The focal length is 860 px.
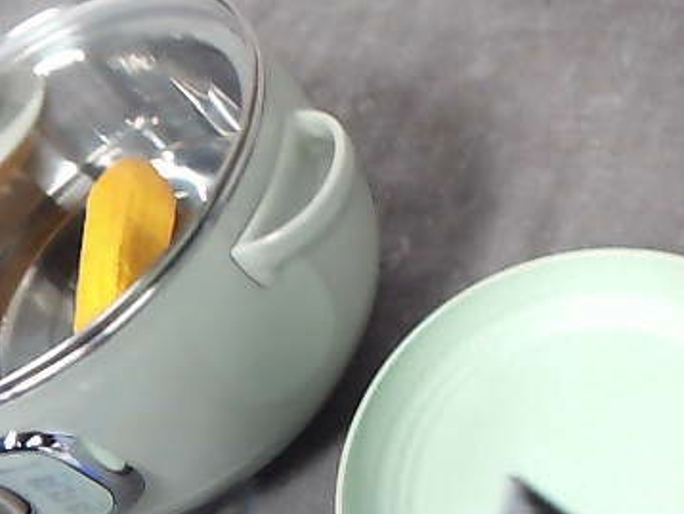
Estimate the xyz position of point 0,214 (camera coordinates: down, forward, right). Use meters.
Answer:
(-0.022, 0.475, -0.182)

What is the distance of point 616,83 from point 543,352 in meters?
0.168

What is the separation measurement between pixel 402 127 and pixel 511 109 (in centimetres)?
6.7

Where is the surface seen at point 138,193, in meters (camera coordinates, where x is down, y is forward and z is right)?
(-0.032, 0.452, -0.104)

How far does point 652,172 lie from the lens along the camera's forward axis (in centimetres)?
41.6

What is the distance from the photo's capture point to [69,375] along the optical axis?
314 millimetres

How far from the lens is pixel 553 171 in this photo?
0.446 metres

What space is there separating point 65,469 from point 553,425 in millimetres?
199

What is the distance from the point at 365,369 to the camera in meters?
0.425

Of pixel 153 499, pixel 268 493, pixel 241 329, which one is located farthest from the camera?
pixel 268 493

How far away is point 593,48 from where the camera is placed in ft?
1.585

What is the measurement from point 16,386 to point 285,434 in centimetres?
12.0

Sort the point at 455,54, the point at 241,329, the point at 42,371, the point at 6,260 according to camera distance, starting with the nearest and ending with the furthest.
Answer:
the point at 42,371
the point at 241,329
the point at 6,260
the point at 455,54

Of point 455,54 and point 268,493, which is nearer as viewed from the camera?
point 268,493

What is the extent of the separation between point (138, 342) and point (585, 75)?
290 millimetres

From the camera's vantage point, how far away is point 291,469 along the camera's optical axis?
41.1 centimetres

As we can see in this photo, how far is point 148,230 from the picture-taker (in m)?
0.447

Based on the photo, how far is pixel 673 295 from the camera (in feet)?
1.157

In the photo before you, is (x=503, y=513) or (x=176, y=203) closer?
(x=503, y=513)

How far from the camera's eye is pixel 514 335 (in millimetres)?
384

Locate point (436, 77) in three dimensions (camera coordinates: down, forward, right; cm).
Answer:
(-10.8, 53.0, 5.7)

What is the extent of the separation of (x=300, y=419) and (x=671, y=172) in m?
0.211

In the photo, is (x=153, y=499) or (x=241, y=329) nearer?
(x=241, y=329)
